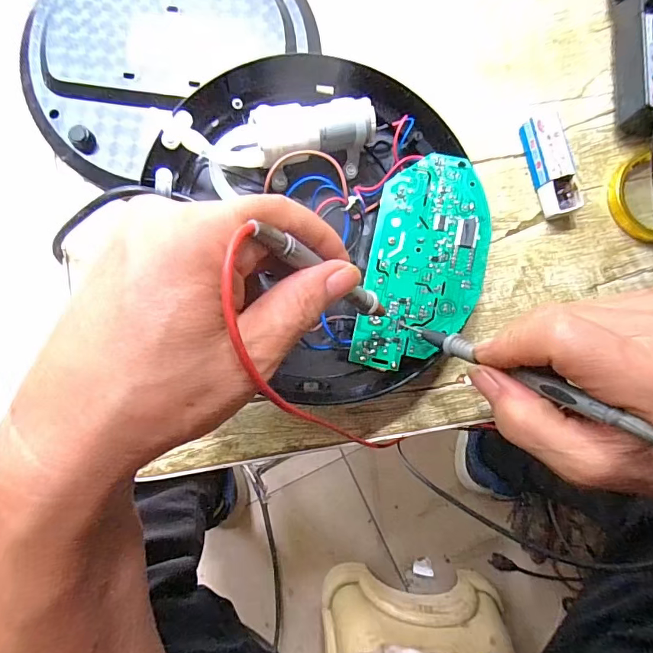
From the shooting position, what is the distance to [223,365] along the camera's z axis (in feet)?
0.504

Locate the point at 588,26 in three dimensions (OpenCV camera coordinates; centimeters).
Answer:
(20.8, -23.7, 35.5)

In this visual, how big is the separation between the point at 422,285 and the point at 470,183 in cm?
7.5

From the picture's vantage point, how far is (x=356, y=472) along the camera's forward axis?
0.784 m

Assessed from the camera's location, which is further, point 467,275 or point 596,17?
point 596,17

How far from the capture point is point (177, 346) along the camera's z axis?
0.144 meters

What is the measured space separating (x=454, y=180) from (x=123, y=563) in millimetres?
278

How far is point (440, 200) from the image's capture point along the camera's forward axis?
29.5 cm

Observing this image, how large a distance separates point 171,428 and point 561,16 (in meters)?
0.422

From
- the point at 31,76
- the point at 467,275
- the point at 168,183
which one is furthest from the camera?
the point at 31,76

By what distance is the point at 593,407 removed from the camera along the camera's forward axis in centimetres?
19.3

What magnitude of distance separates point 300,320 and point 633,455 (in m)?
0.157

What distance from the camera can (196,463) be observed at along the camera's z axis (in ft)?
1.030

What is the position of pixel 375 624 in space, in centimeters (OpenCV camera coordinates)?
(6.8, 41.7, 63.0)

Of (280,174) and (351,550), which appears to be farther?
(351,550)

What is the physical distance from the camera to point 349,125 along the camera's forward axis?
282 millimetres

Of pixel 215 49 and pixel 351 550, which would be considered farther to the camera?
pixel 351 550

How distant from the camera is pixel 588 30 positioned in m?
0.356

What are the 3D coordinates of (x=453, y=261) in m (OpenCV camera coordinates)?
(0.082, -0.042, 0.291)

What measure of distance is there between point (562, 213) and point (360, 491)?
59.4 centimetres

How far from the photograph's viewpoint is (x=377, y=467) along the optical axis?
788 mm

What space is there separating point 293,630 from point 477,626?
304mm

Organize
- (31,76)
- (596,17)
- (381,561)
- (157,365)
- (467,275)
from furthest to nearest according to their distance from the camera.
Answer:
(381,561)
(596,17)
(31,76)
(467,275)
(157,365)
